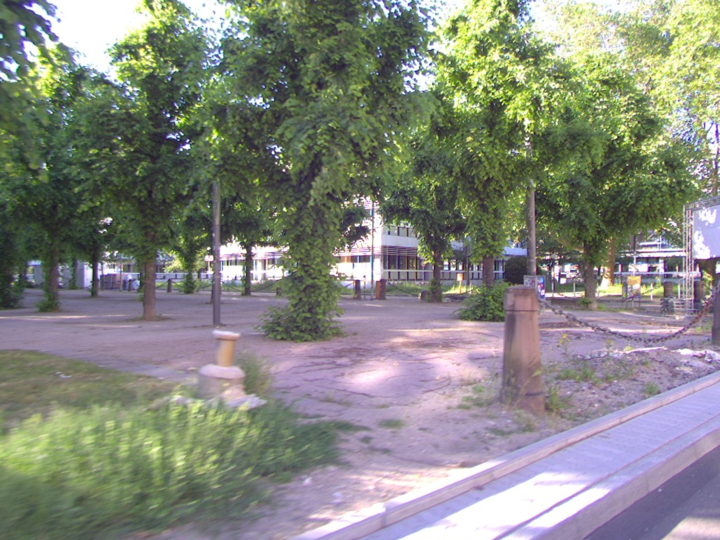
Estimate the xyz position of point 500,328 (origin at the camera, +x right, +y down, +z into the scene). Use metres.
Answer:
(3.13, 1.25, 11.92)

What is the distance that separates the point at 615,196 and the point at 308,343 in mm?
14388

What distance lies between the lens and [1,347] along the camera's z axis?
973 cm

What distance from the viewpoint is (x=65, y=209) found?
61.0 ft

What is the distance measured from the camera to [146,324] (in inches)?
549

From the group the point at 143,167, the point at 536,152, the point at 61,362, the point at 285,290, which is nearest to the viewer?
the point at 61,362

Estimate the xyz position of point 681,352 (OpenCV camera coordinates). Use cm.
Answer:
(475, 118, 801)

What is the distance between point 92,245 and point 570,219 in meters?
26.8

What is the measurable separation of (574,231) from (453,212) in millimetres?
6053

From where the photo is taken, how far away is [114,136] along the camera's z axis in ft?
45.2

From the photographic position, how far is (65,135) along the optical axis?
595 inches

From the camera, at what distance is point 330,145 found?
8098 mm

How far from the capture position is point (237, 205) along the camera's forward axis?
23031mm

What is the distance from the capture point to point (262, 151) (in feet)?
36.9

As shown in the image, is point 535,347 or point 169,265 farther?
point 169,265

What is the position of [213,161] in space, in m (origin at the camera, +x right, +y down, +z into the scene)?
(-3.04, -2.17, 10.88)

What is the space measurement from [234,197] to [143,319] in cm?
914

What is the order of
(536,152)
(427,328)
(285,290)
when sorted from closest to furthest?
(285,290) → (427,328) → (536,152)

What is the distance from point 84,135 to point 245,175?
6.13m

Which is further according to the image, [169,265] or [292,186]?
[169,265]

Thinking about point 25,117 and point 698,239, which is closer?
point 25,117

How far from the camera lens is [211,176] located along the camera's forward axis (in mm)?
11228

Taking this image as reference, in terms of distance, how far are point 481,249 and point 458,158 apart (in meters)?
2.65
